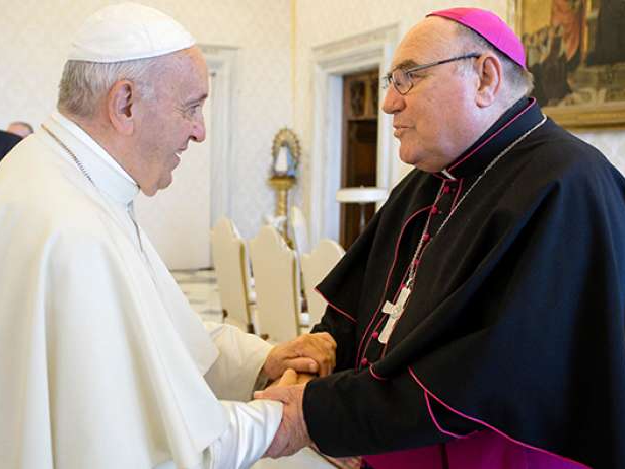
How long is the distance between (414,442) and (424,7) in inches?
247

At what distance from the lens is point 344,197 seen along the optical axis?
7407mm

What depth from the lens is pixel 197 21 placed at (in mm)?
8992

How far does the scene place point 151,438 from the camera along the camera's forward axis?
1329 mm

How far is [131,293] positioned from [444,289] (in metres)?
0.66

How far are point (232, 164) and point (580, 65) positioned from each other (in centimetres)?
521

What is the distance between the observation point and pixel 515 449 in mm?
1500

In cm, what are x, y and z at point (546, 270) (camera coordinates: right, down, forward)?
(46, 7, 140)

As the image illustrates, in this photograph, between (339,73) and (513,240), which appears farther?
(339,73)

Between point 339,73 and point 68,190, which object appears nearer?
point 68,190

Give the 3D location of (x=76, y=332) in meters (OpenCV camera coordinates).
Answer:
(-0.42, 0.17, 1.27)

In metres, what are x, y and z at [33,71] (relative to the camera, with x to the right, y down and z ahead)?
(-3.21, -1.88, 8.20)

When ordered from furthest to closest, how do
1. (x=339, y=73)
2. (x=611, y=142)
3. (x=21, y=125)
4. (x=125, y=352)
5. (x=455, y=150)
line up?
(x=339, y=73), (x=21, y=125), (x=611, y=142), (x=455, y=150), (x=125, y=352)

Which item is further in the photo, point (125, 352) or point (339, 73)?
point (339, 73)

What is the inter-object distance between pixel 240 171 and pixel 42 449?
8443 millimetres

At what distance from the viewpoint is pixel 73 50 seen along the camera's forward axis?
1495mm

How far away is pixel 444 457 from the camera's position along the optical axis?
63.3 inches

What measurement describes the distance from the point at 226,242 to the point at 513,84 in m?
3.31

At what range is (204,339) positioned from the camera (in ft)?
6.01

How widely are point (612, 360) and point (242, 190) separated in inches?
333

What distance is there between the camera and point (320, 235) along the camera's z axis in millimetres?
9132

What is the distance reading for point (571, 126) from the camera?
5.46 meters

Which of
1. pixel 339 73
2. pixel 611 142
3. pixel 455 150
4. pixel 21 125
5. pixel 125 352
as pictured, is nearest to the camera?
pixel 125 352
